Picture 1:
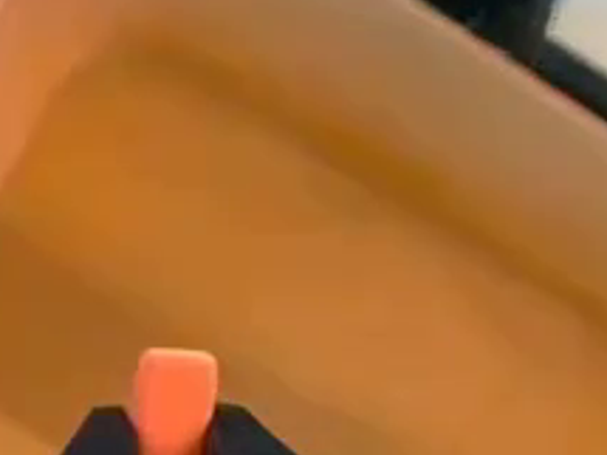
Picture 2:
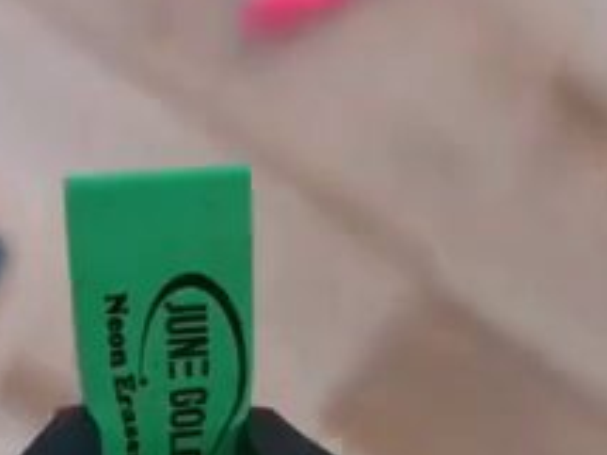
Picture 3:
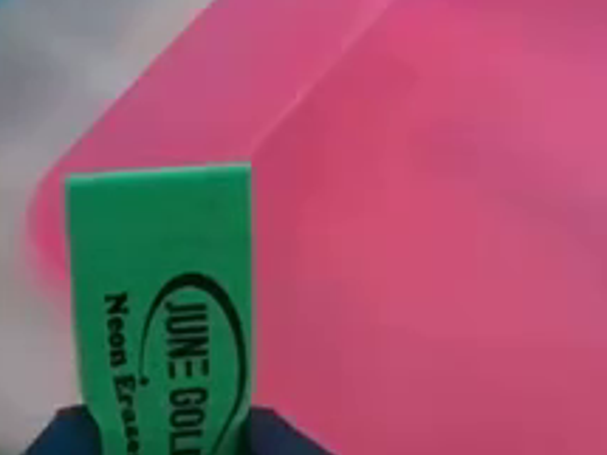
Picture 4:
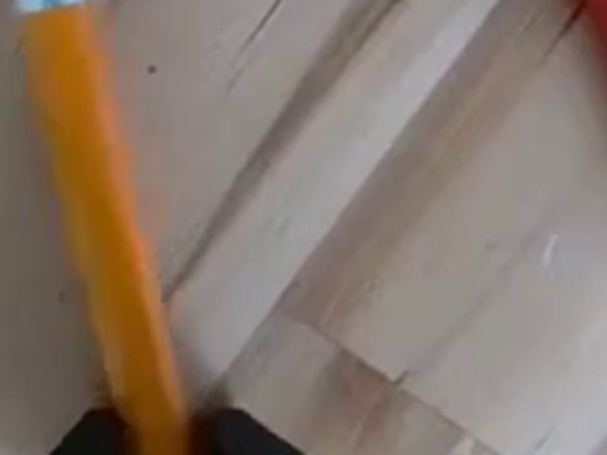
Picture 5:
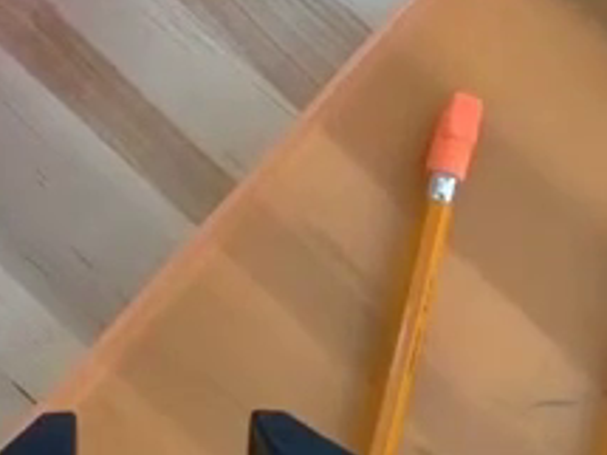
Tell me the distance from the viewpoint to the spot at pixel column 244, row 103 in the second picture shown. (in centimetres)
20.4
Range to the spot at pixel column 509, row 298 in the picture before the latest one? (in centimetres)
11.1
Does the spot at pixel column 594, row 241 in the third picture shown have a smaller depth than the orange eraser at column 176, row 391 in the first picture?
No.
